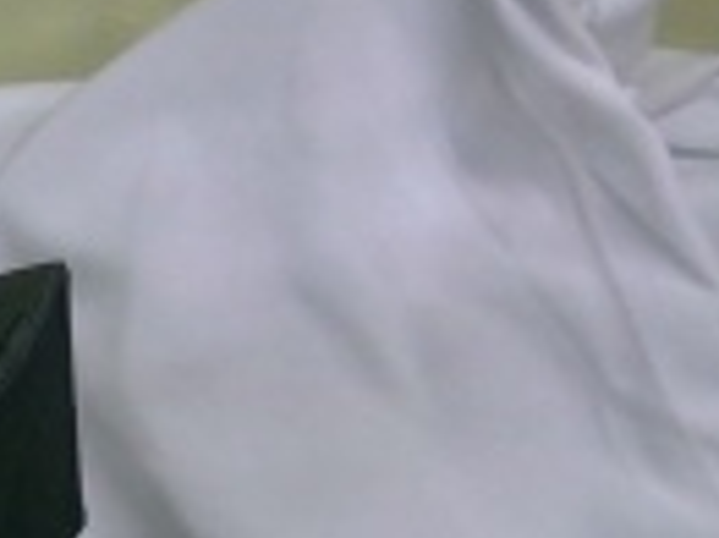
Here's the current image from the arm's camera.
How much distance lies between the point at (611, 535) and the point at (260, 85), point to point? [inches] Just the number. 2.7
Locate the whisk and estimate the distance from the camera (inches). not found
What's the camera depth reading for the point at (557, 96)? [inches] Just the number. 5.8
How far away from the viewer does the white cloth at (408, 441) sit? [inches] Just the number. 5.5
